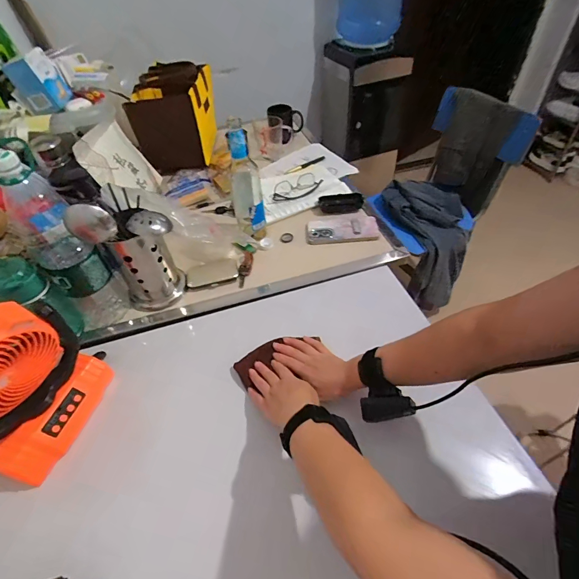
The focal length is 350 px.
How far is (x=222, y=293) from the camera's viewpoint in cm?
72.0

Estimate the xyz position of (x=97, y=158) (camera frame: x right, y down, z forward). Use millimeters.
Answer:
(-438, -300, 794)

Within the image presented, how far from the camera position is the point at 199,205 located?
3.092 ft

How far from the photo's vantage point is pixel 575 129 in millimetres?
2040

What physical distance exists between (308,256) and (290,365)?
318mm

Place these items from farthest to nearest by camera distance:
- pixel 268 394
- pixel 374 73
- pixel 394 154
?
pixel 394 154, pixel 374 73, pixel 268 394

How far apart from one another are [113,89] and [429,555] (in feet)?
3.551

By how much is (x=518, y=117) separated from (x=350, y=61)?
713 millimetres

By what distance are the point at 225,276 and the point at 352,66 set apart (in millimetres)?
1197

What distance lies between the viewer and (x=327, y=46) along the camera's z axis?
1.509m

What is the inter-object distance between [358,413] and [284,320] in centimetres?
27.5

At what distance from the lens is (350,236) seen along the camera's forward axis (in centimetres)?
79.9

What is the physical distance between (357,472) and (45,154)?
88.5 cm

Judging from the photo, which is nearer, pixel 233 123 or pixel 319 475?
pixel 319 475

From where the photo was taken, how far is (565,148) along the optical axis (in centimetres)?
212.5

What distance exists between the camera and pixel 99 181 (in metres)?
0.775

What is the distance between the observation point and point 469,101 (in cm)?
120.8

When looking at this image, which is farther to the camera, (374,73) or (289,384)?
(374,73)

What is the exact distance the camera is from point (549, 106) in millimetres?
1924

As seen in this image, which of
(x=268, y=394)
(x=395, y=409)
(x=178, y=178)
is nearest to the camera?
(x=395, y=409)

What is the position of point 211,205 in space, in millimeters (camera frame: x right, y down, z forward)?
(-210, -228, 941)

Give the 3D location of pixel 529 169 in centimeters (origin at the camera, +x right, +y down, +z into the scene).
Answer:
(147.1, -73.5, 213.3)

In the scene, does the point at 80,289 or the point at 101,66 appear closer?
the point at 80,289
